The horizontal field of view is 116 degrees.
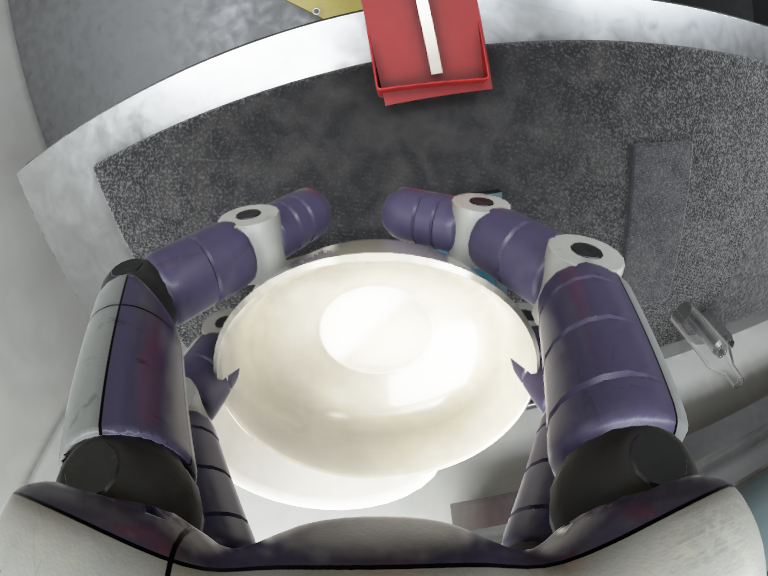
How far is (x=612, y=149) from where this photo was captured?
0.51 metres

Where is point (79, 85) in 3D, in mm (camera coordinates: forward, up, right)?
(1112, 891, -1340)

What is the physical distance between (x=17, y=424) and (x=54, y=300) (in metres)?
0.60

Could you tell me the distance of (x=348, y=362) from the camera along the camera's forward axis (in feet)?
0.71

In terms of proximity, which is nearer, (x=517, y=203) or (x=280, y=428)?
(x=280, y=428)

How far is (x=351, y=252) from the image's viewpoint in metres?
0.13

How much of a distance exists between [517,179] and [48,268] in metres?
1.89

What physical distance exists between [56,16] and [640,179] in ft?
7.14

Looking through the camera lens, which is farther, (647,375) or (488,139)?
(488,139)

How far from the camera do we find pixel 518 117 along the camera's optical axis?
0.49m

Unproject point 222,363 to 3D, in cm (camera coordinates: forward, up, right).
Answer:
(15.3, -3.3, -7.0)

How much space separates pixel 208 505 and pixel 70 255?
2.676 feet

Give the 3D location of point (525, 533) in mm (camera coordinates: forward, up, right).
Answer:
(92, -74, 43)

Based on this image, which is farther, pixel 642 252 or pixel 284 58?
pixel 642 252

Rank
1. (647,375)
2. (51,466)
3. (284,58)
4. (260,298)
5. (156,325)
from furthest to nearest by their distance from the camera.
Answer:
(51,466)
(284,58)
(260,298)
(156,325)
(647,375)

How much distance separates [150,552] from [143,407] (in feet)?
0.11

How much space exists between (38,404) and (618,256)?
6.136ft

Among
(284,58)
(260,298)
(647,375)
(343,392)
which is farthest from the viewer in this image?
(284,58)

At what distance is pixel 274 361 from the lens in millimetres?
199

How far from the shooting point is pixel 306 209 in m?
0.16

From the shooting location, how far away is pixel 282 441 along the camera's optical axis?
0.636 feet

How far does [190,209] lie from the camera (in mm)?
556

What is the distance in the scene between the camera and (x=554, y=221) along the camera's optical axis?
1.902ft
